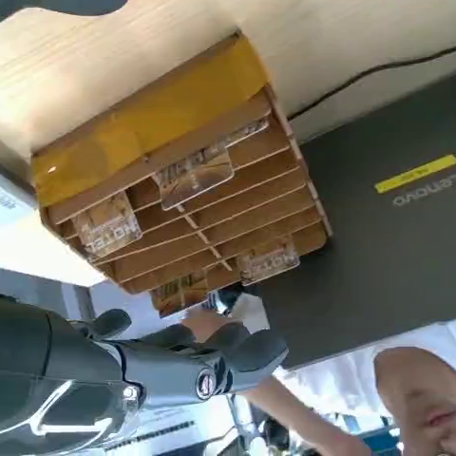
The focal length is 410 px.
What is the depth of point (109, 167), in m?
0.325
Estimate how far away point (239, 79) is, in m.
0.293
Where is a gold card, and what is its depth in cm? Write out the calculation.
Location: (105, 223)
Endpoints: (97, 205), (118, 248)
Size in the image = √((118 − 97)² + (248 − 205)²) = 48 px
Actual size ≈ 4.1 cm
Depth = focal length × actual size ÷ size in the image = 410 × 4.1 ÷ 48 = 35.0 cm
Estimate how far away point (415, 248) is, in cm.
36.8
